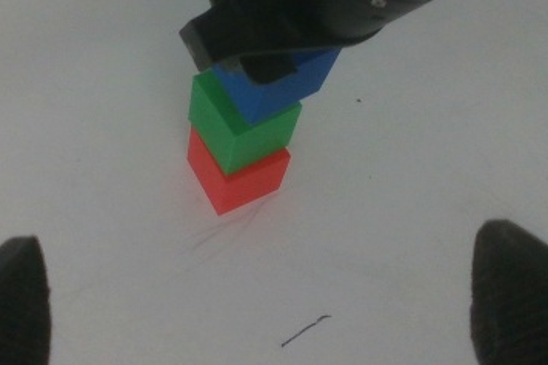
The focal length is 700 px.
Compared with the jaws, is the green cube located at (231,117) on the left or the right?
left

